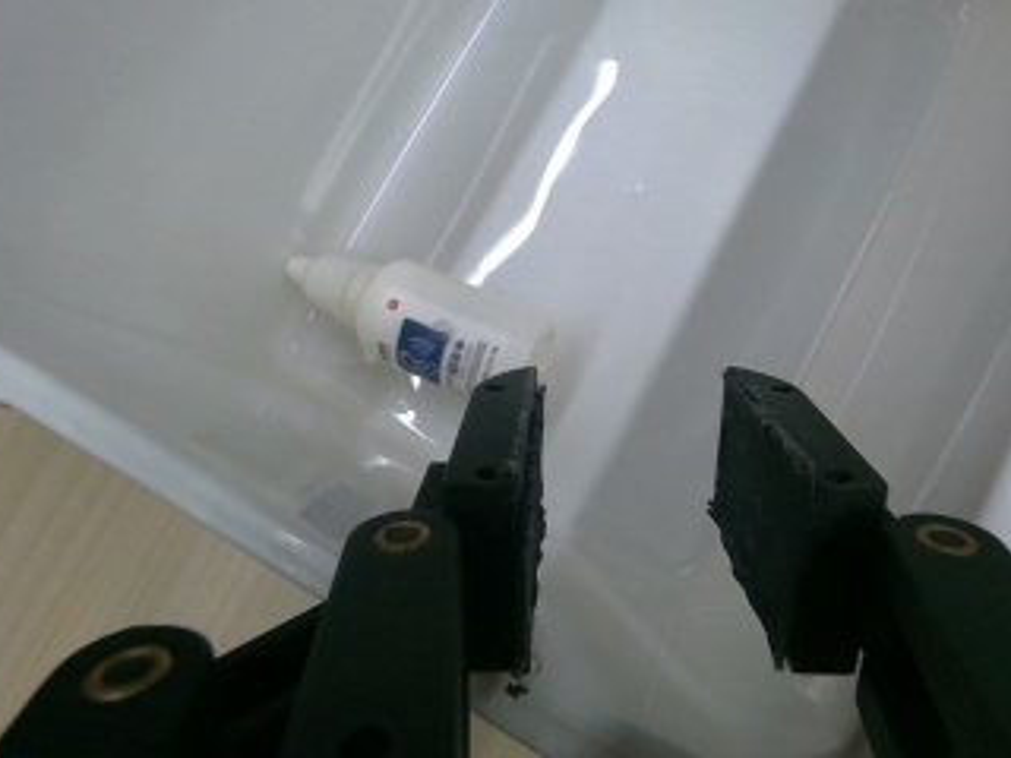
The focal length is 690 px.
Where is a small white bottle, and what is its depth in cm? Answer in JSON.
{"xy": [440, 326], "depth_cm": 19.5}
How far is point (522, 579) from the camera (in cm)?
8.1
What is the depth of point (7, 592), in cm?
22.4
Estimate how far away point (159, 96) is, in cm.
15.8
